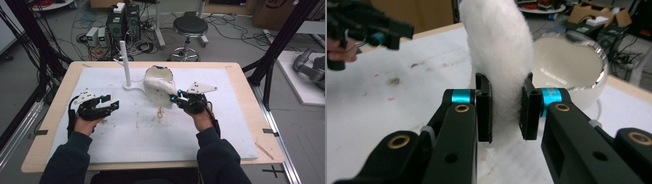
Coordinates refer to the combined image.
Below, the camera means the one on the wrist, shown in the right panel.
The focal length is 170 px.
Which is nearest the camera out of the fur seen at [496, 58] and the spot at [399, 63]?
Answer: the fur seen at [496, 58]
Who's farther from the camera here, the spot at [447, 58] or the spot at [560, 29]?
Answer: the spot at [560, 29]
How much is the distance from the fur seen at [496, 58] to the spot at [560, 29]?
Answer: 2.621 m
Range to the spot at [422, 122]?
Answer: 0.266 m
The spot at [601, 95] is how far from the camera?
Answer: 0.321 m
